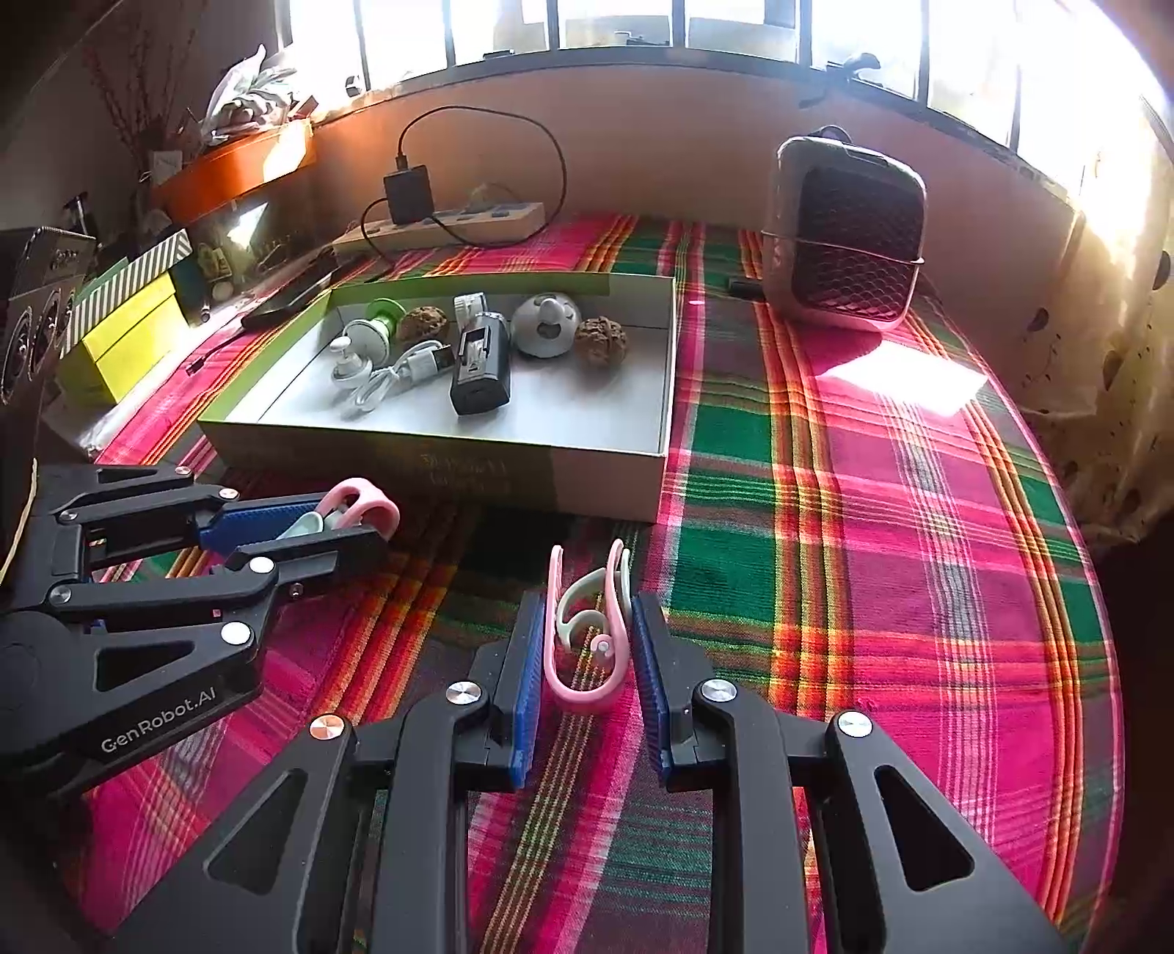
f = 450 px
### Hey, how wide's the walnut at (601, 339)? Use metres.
That'd be about 0.026 metres.

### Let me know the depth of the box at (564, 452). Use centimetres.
It's 14.7 centimetres away.

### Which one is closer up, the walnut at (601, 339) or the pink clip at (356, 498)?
That would be the pink clip.

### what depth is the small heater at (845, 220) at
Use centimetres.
That's 20.7 centimetres.

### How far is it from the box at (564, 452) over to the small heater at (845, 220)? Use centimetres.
Around 23.6 centimetres, point to point.

